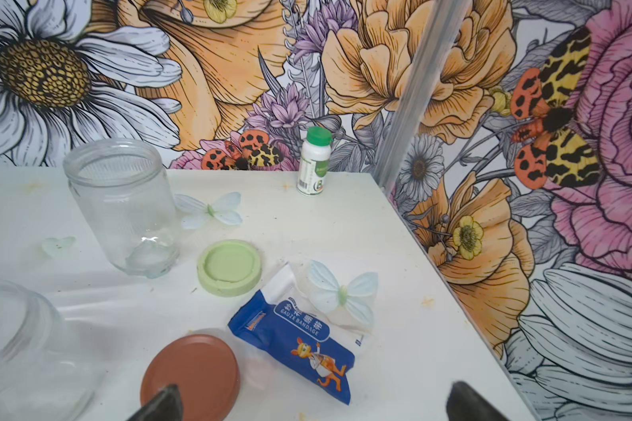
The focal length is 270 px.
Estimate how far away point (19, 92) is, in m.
0.371
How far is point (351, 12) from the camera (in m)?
0.407
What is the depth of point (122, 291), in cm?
30.7
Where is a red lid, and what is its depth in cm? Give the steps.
Pixel: (195, 363)
Endpoints: (160, 351), (226, 415)
Apparent span = sqrt((226 - 160)**2 + (415 - 351)**2) = 92 px
Real span ~ 8.4 cm
Depth = focal length * real span / apparent span = 270 * 8.4 / 92 = 24.7 cm
